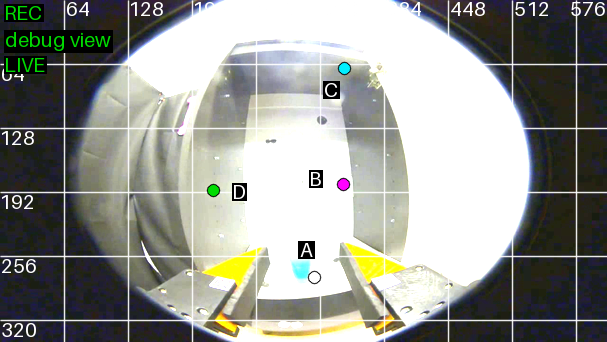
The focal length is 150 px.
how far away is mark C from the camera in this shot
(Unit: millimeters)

approx. 341 mm

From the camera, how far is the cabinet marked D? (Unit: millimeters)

approx. 247 mm

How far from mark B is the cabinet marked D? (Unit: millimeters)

approx. 415 mm

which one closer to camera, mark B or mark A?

mark A

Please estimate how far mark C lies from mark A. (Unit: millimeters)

approx. 629 mm

